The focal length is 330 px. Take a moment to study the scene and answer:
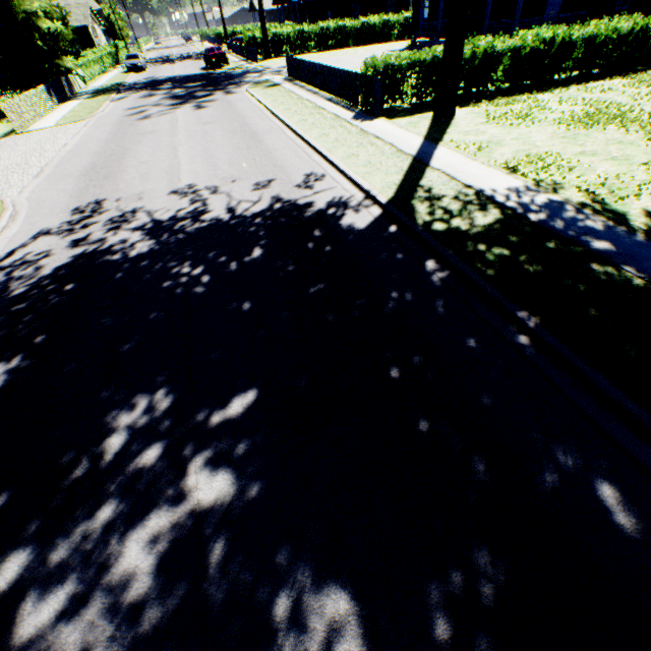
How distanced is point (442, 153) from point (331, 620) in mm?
10510

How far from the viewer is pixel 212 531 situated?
2.94 m

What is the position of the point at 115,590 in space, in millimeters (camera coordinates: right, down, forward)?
(-1733, 2186, 2686)

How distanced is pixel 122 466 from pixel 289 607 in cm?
220

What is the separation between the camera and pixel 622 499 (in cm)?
287

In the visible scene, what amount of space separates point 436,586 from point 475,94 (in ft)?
59.4

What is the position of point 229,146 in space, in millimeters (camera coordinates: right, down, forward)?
(-3532, -6560, 11961)

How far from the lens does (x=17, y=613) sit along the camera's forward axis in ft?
8.61

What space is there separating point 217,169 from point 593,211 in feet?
32.2

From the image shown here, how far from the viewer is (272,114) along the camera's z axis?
15.5m

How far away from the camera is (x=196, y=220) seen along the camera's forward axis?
767 centimetres

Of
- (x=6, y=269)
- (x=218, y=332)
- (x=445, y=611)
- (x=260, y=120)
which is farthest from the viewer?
(x=260, y=120)

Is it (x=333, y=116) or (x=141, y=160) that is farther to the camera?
(x=333, y=116)

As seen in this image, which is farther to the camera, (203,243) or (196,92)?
(196,92)

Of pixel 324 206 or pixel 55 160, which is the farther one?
pixel 55 160

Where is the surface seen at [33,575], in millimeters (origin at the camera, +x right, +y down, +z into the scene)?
(-2523, 2155, 2809)

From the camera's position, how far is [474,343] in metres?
4.30

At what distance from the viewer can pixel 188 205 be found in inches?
327

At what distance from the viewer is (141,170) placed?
35.2 feet

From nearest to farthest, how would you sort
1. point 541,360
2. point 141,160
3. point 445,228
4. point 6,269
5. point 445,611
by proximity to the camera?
point 445,611 < point 541,360 < point 445,228 < point 6,269 < point 141,160

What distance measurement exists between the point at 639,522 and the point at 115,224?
400 inches

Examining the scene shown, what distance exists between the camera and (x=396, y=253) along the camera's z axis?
236 inches

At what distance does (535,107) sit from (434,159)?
697 cm
